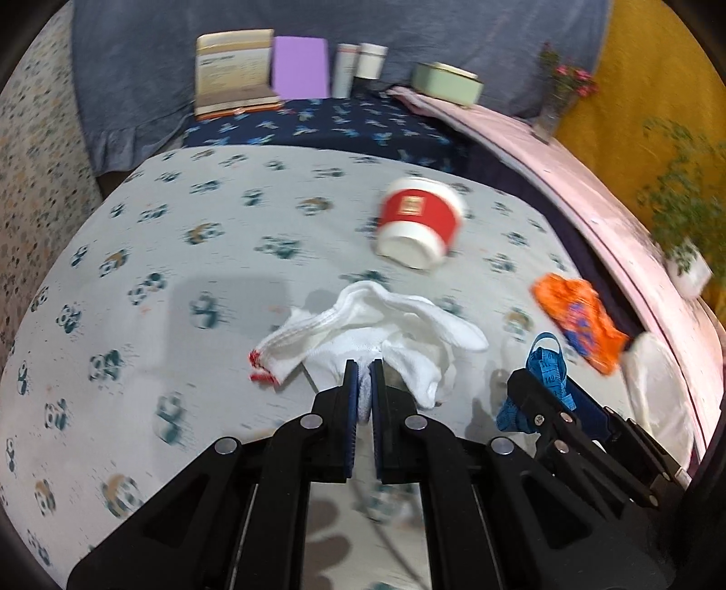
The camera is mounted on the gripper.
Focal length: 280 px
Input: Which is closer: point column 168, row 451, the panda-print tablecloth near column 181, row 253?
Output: Point column 168, row 451.
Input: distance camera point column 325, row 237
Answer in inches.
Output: 9.8 inches.
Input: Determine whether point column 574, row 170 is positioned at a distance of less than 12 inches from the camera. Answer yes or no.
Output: No.
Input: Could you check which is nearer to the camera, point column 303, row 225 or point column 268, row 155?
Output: Point column 303, row 225.
